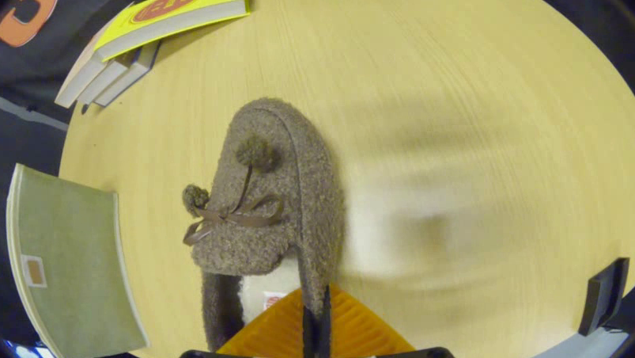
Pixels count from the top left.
the fuzzy grey-brown slipper seen at (275,198) camera depth (cm) = 15
the pale wooden table seen at (472,95) depth (cm) = 18
the spot at (254,330) depth (from camera) (cm) = 9
line length the pale wooden table seen at (472,95) to the fuzzy grey-brown slipper seen at (275,198) (cm) = 18
